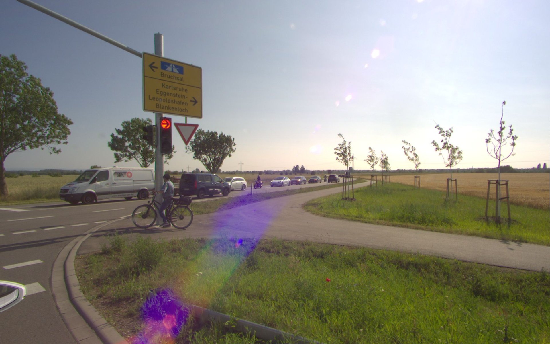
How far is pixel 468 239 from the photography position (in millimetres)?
8439

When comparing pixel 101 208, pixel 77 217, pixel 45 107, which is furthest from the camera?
pixel 45 107

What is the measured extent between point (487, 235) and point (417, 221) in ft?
7.66

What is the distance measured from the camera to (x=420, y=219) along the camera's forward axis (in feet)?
35.9

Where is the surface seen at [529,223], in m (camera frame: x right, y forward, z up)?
(10.38, 11.48, -1.82)

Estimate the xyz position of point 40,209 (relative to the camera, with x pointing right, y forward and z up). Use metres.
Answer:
(-11.92, 14.28, -1.58)

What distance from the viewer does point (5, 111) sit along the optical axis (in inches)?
955

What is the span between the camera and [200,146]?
4873cm

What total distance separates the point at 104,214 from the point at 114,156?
2961 cm

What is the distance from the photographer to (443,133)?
71.9 feet

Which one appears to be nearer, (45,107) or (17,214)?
(17,214)

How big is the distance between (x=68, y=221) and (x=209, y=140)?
3818cm

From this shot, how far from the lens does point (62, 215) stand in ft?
38.5

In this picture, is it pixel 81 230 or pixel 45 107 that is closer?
pixel 81 230

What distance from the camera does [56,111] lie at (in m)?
27.8

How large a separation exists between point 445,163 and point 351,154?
774cm

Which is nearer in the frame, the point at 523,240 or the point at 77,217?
the point at 523,240

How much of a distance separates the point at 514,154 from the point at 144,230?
48.6ft

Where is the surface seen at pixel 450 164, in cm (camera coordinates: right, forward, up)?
(1353, 2176, 95)

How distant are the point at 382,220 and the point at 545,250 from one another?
502 cm

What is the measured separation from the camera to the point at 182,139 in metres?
9.84

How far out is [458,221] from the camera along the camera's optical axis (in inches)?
438

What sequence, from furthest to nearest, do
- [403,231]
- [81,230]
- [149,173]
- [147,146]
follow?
[147,146]
[149,173]
[403,231]
[81,230]
